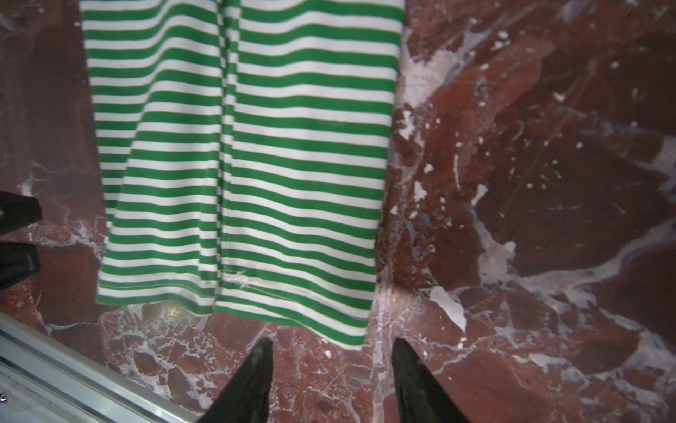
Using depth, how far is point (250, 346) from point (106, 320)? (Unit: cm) 12.8 cm
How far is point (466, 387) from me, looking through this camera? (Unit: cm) 13.5 cm
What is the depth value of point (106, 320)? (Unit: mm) 191 mm
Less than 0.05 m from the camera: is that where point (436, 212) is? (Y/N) N
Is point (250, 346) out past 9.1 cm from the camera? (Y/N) Y
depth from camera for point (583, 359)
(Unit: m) 0.120 m
